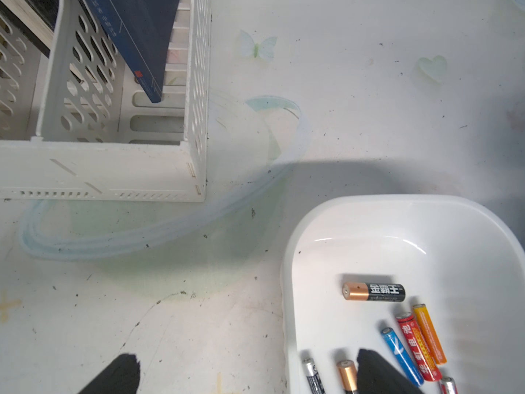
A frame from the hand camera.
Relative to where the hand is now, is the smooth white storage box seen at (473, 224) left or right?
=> Right.
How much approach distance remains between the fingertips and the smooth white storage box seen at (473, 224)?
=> Around 9.1 cm.
